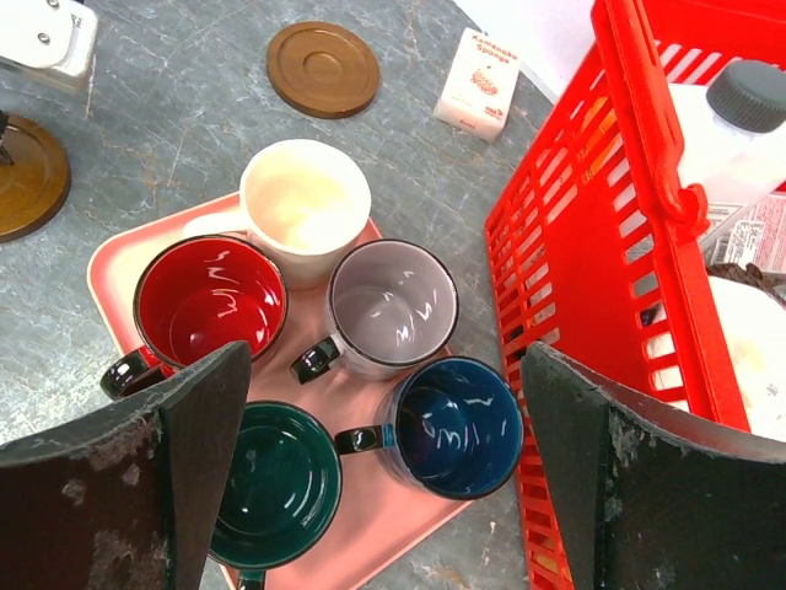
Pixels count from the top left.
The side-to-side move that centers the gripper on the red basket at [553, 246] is 11 centimeters to the right.
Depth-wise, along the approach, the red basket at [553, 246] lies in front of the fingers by 15 centimeters.
